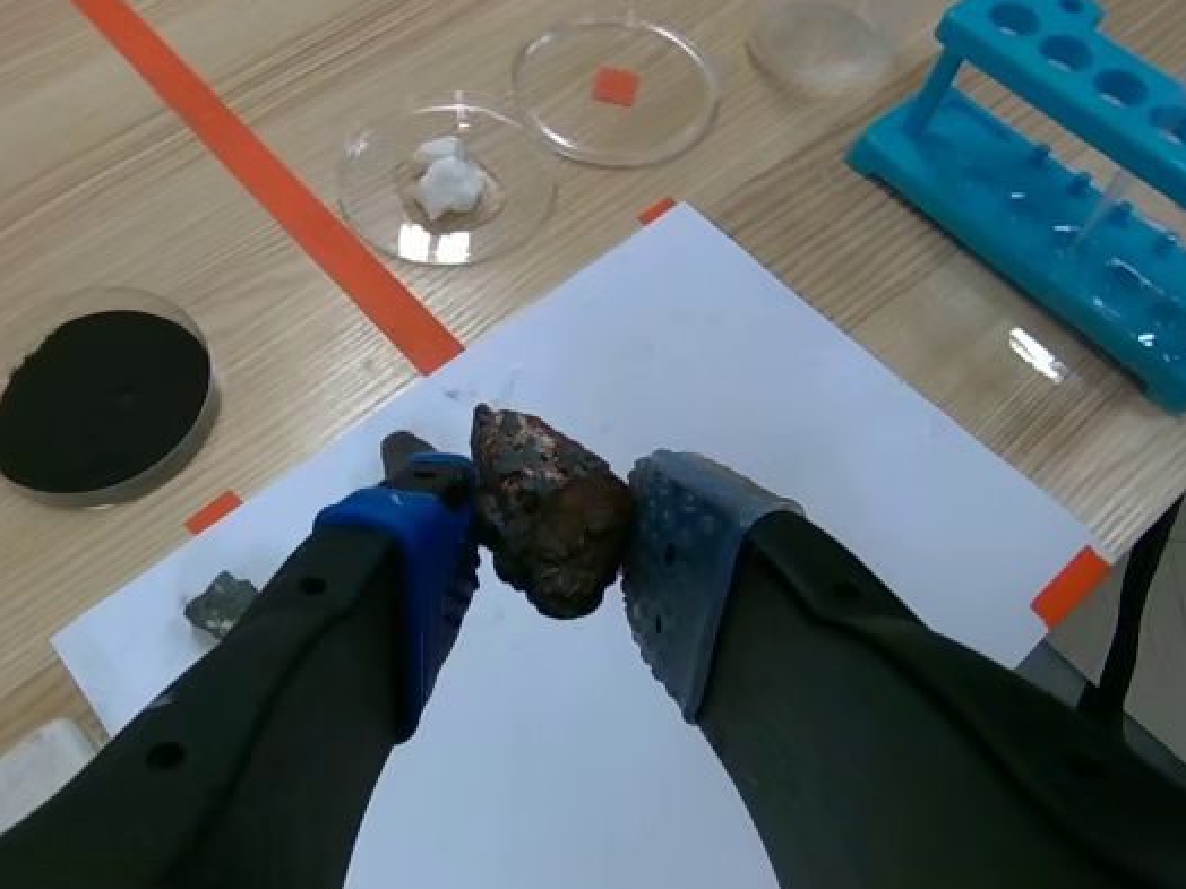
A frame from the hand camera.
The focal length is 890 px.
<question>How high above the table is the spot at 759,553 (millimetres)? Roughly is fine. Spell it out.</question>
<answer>One hundred eighty-one millimetres</answer>
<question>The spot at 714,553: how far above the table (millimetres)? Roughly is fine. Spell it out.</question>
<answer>One hundred seventy-three millimetres</answer>
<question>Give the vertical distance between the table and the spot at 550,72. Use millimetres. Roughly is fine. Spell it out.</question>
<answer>Zero millimetres</answer>
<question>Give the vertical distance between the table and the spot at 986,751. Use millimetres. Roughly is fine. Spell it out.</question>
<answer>Two hundred five millimetres</answer>
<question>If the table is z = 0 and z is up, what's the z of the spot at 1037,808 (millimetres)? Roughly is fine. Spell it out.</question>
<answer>Two hundred nine millimetres</answer>
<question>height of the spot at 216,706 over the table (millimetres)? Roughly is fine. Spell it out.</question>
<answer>One hundred ninety-eight millimetres</answer>
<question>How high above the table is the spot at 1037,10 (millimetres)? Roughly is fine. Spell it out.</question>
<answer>Seventy-six millimetres</answer>
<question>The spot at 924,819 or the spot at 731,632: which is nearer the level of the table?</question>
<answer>The spot at 731,632</answer>
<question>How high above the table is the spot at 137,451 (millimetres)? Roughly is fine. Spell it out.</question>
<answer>Zero millimetres</answer>
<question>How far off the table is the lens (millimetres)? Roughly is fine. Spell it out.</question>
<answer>Two hundred eighty-two millimetres</answer>
